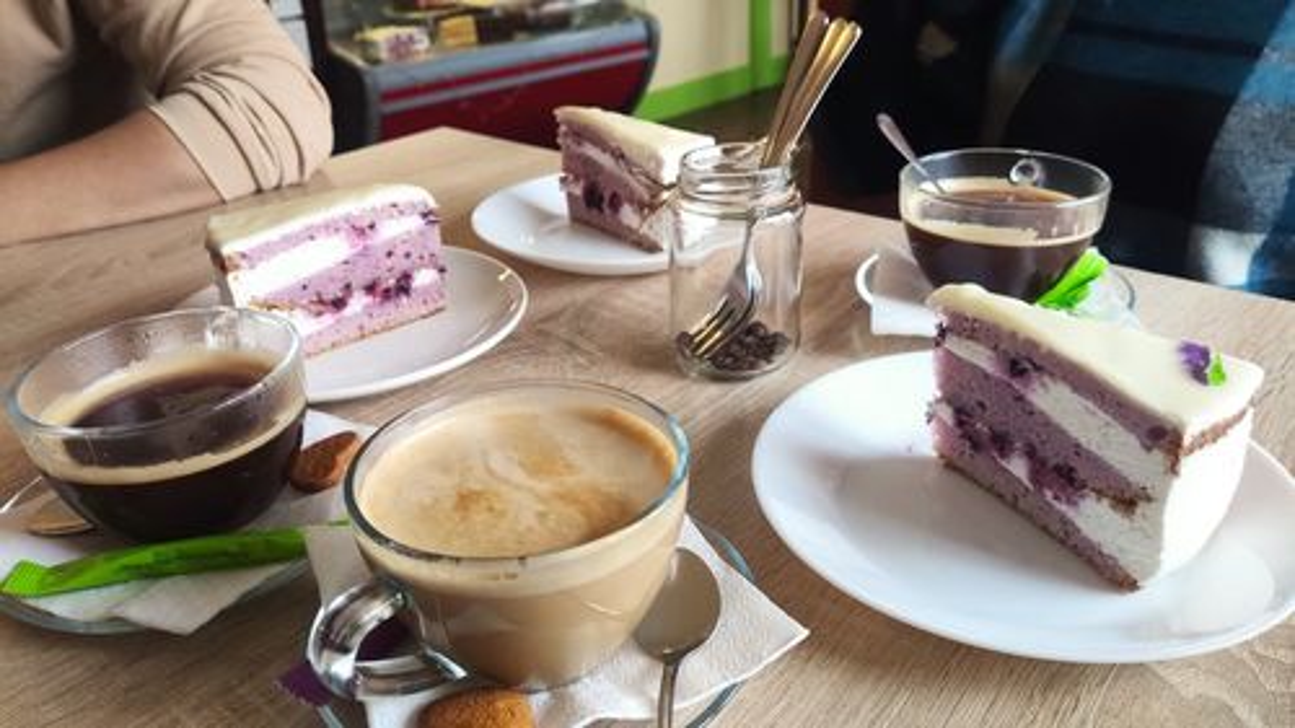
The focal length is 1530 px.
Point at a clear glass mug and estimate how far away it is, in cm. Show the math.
Pixel: (501, 591)
Opposite edges: (309, 656), (687, 490)
Apparent span = √((687 − 309)² + (656 − 490)²) = 413 px
True span ≈ 11.9 cm
Depth = focal length × true span / apparent span = 1530 × 11.9 / 413 = 44.1 cm
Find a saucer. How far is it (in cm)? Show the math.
Pixel: (555, 234)
Opposite edges: (477, 205), (661, 270)
Apparent span = √((661 − 477)² + (270 − 205)²) = 195 px
True span ≈ 10.1 cm
Depth = focal length × true span / apparent span = 1530 × 10.1 / 195 = 79.2 cm
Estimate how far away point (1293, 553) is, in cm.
49.0
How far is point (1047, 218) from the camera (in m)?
0.69
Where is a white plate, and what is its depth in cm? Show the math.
Pixel: (423, 338)
Opposite edges: (306, 374), (527, 296)
Apparent span = √((527 − 306)² + (374 − 296)²) = 234 px
True span ≈ 10.4 cm
Depth = focal length × true span / apparent span = 1530 × 10.4 / 234 = 68.0 cm
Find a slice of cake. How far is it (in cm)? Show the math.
Pixel: (1091, 428)
Opposite edges: (936, 343), (1228, 501)
Apparent span = √((1228 − 936)² + (501 − 343)²) = 332 px
True span ≈ 11.5 cm
Depth = focal length × true span / apparent span = 1530 × 11.5 / 332 = 53.0 cm
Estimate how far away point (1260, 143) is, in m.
0.91
